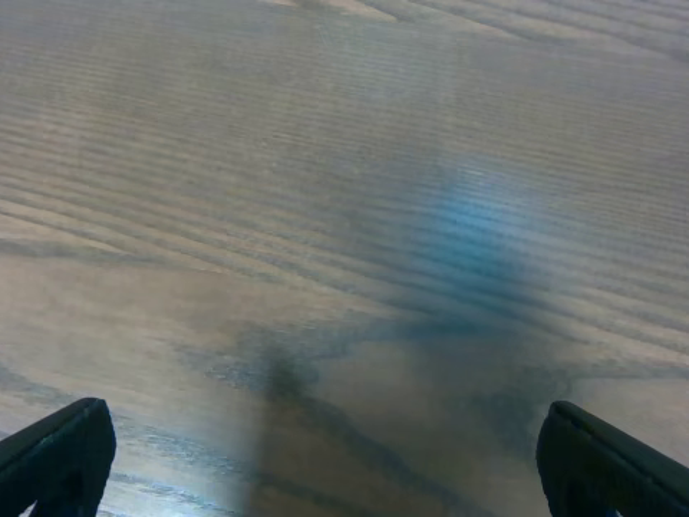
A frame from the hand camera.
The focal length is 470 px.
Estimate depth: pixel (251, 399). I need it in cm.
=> It's roughly 18.3 centimeters from the lens.
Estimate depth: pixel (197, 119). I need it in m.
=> Close to 0.244 meters.
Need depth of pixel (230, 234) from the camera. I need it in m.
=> About 0.214 meters.
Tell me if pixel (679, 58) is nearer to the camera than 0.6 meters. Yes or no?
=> yes
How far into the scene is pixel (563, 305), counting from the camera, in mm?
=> About 205 millimeters from the camera.
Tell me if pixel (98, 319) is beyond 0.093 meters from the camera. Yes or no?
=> yes
